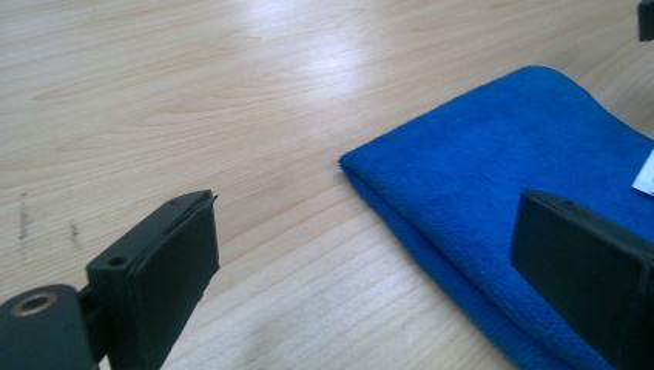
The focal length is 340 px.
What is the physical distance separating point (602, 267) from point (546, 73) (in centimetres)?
18.2

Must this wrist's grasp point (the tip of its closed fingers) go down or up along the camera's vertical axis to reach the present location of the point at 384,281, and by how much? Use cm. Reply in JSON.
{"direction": "down", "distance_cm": 3.6}

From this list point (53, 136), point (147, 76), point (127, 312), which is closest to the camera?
point (127, 312)

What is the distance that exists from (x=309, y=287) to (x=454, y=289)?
62 millimetres

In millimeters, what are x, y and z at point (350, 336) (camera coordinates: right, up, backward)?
(9, -62, -136)

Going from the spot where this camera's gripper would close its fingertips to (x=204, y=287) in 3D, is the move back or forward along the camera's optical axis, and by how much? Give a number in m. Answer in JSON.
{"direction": "back", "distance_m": 0.027}

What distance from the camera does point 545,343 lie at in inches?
4.51

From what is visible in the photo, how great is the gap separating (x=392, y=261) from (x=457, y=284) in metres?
0.03

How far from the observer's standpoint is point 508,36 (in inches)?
10.88

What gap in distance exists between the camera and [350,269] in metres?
0.15

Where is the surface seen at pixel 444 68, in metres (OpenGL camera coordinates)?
(0.087, 0.086, -0.247)

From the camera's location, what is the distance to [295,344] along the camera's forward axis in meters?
0.13

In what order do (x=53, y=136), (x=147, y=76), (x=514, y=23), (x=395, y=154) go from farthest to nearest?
(x=514, y=23), (x=147, y=76), (x=53, y=136), (x=395, y=154)

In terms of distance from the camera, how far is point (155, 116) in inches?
8.17

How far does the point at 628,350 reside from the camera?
0.06 m

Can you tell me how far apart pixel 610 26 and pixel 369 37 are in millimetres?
216

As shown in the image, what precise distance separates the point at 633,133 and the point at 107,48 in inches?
13.85

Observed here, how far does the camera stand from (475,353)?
0.437 ft

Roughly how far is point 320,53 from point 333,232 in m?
0.15

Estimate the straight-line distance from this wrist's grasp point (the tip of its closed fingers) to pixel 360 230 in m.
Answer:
0.05

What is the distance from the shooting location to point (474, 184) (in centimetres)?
16.1

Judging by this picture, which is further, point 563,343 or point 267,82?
point 267,82

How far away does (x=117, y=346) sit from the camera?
0.205ft

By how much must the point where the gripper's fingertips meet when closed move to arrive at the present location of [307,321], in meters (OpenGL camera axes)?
(-0.018, -0.049, -0.025)

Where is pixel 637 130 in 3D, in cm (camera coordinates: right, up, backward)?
(20.0, 3.5, -21.4)

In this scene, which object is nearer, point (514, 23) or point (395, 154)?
point (395, 154)
